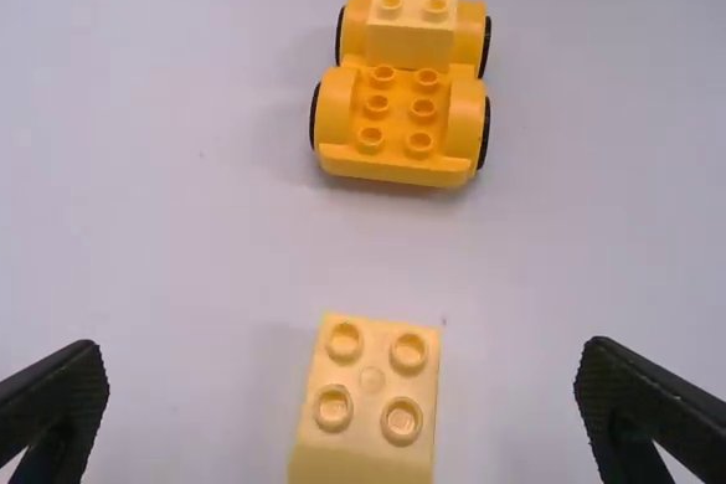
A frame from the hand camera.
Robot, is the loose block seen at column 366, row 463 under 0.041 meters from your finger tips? Yes
